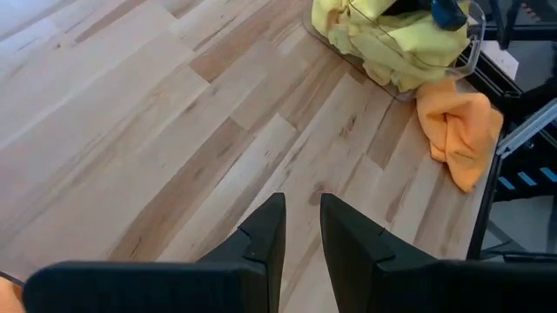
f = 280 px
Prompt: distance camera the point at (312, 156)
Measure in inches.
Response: Approximately 15.0 inches

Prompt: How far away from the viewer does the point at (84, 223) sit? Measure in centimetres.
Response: Approximately 27.1 centimetres

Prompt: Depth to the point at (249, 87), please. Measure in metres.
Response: Approximately 0.379 metres

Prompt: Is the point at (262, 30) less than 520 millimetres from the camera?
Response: Yes

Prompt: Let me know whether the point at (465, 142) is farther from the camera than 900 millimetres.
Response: No

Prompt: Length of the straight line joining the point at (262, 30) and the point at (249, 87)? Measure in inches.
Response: Approximately 3.9 inches

